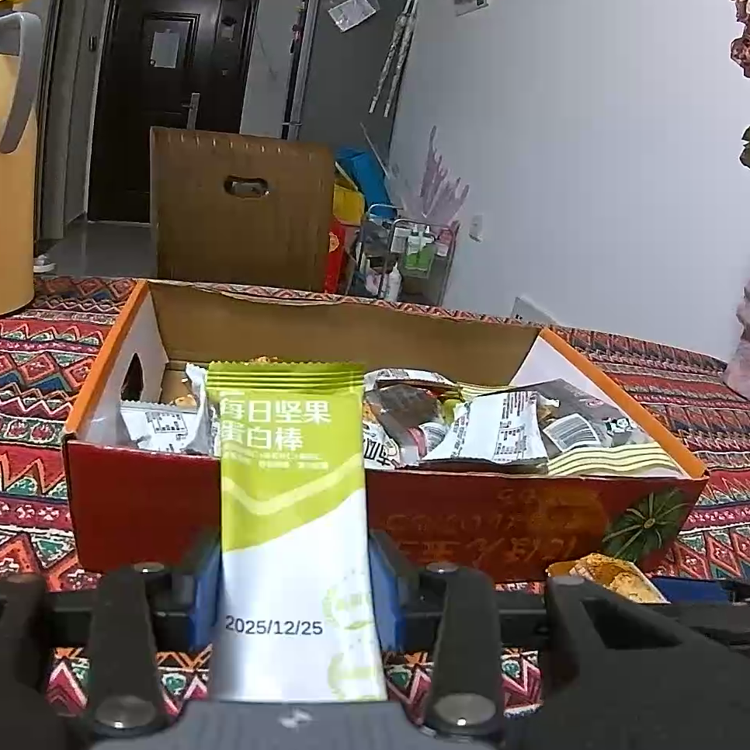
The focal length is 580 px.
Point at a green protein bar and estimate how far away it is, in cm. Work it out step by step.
Position in the image: (289, 503)
Opposite edges: (220, 532), (366, 531)
Apparent span = sqrt((366 - 220)**2 + (532 - 531)**2) = 146 px
Real span ~ 3.8 cm
Depth = focal length * real span / apparent span = 580 * 3.8 / 146 = 15.1 cm
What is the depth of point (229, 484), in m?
0.159
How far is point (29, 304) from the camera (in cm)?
53.4
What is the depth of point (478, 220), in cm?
186.2
